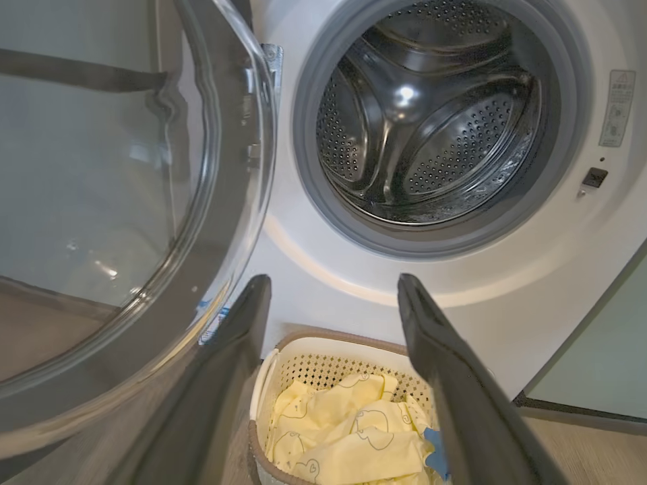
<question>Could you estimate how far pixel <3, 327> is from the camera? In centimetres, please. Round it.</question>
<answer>66 cm</answer>
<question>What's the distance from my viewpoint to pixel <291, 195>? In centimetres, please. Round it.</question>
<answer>45 cm</answer>
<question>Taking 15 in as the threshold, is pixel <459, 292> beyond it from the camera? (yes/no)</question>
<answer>Yes</answer>
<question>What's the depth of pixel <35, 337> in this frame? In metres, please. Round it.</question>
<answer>0.65 m</answer>
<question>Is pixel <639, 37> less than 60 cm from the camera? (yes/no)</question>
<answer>Yes</answer>
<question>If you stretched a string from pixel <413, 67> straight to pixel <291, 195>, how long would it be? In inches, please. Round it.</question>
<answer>8 in</answer>
